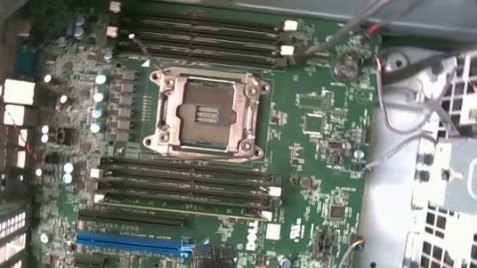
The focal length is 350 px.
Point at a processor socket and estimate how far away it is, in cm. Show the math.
Location: (206, 109)
Endpoints: (158, 110), (255, 119)
Size in pixels = √((255 - 158)² + (119 - 110)²) = 97 px
Actual size ≈ 8.4 cm
Distance = focal length · actual size / size in pixels = 350 · 8.4 / 97 = 30.3 cm
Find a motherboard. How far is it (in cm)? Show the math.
Location: (185, 135)
Endpoints: (33, 158), (369, 138)
Size in pixels = √((369 - 33)² + (158 - 138)²) = 337 px
Actual size ≈ 29.6 cm
Distance = focal length · actual size / size in pixels = 350 · 29.6 / 337 = 30.7 cm
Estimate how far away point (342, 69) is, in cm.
30.2
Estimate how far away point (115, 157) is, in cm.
30.7
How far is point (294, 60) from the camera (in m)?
0.28
